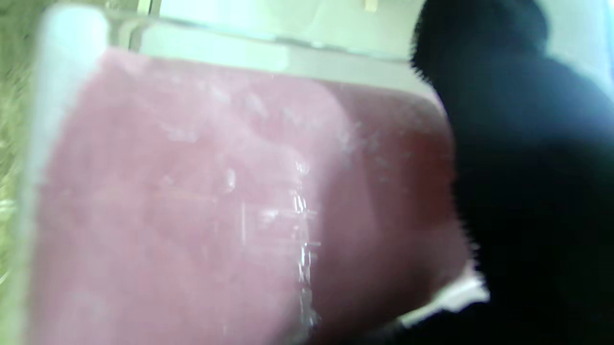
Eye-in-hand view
How far off is the spot at pixel <16, 96> from whoever took this picture (inches)?
Answer:
8.8 in.
